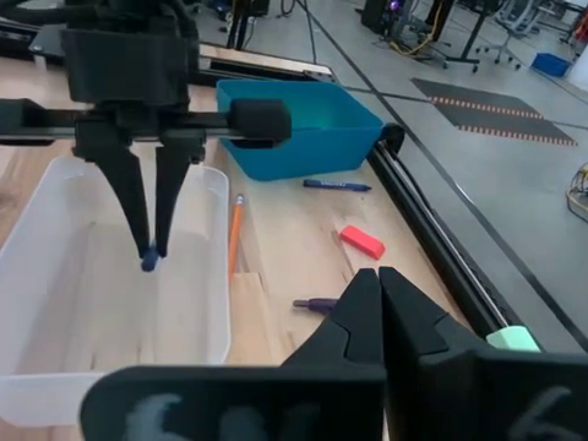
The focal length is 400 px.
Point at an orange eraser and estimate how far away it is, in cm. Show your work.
Pixel: (354, 237)
Opposite edges: (343, 230), (383, 253)
Span in the image = √((383 − 343)² + (253 − 230)²) = 46 px
Physical span ≈ 4.8 cm
Depth = focal length × physical span / span in the image = 400 × 4.8 / 46 = 41.7 cm
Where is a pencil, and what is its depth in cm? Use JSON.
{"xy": [240, 197], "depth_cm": 41.8}
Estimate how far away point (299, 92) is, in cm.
54.7
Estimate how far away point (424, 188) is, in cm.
231.7
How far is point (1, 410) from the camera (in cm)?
19.8
